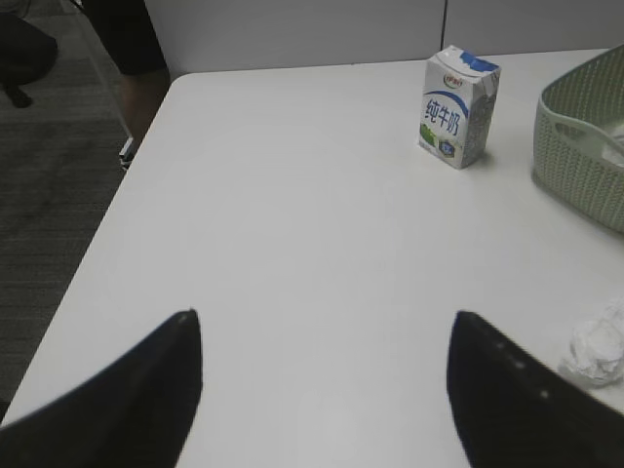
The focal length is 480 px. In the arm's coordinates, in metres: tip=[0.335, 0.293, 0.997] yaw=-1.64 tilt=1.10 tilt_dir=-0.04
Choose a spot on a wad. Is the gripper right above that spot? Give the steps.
Wad: pixel (596, 341)
Going straight down, the gripper lands: below the picture
Gap right in the picture: about 0.195 m
Gap up in the picture: about 0.115 m
Picture right, in the arm's axes = (cos(yaw), sin(yaw)) = (cos(-1.64), sin(-1.64)) = (-0.069, -0.998)
Picture up, in the arm's axes = (-sin(yaw), cos(yaw)) = (0.998, -0.069)
Move = gap right * picture right + gap up * picture up = 0.195 * (-0.069, -0.998) + 0.115 * (0.998, -0.069) = (0.101, -0.203) m
Goal = tip + move = (0.335, 0.293) + (0.101, -0.203) = (0.436, 0.090) m
Distance to move = sqrt(0.101^2 + (-0.203)^2) = 0.227 m
Lined up (within 0.02 m)? 0.227 >= 0.02, so no
